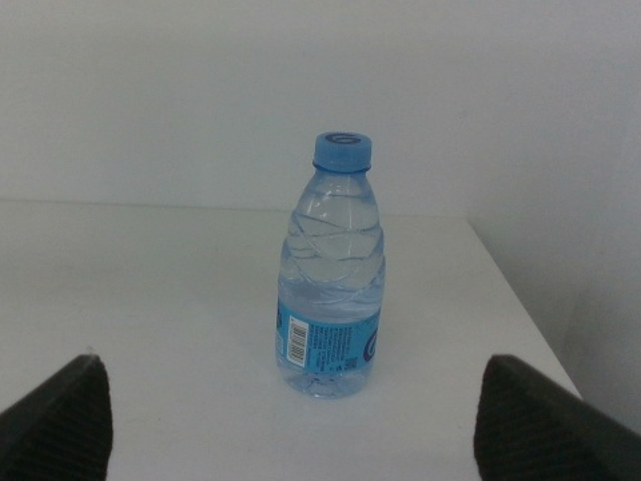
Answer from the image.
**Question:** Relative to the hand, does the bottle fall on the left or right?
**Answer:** right

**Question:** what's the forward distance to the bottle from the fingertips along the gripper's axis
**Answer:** 22.2 centimeters

